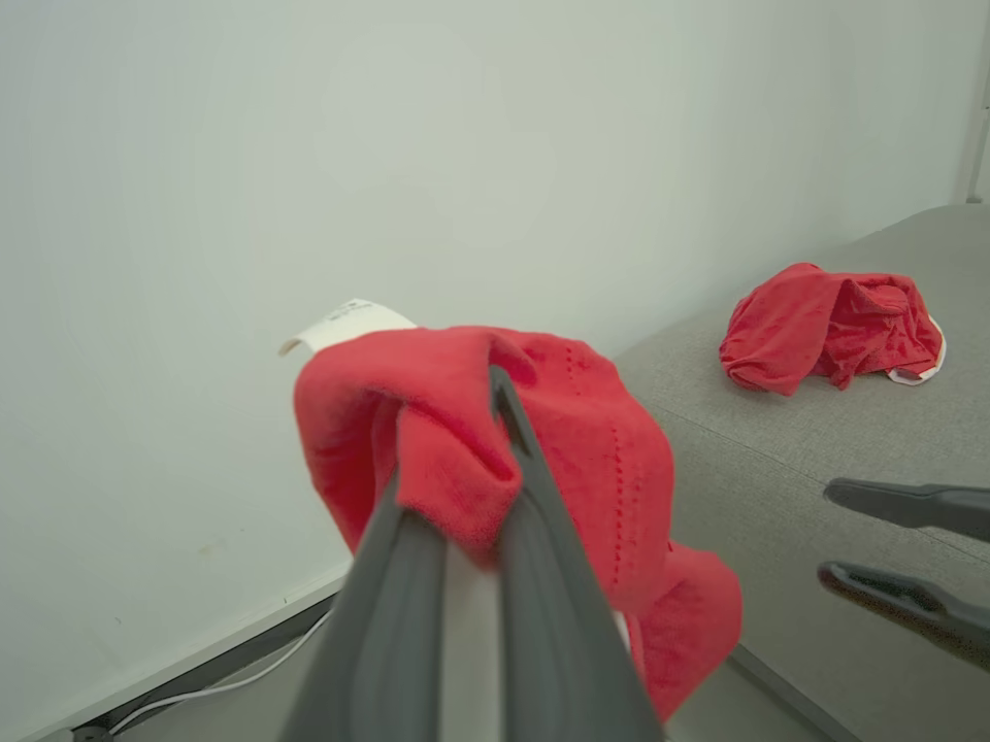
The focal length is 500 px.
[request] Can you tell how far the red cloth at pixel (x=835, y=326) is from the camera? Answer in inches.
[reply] About 17.5 inches
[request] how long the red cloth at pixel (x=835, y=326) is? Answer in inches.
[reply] About 7.3 inches
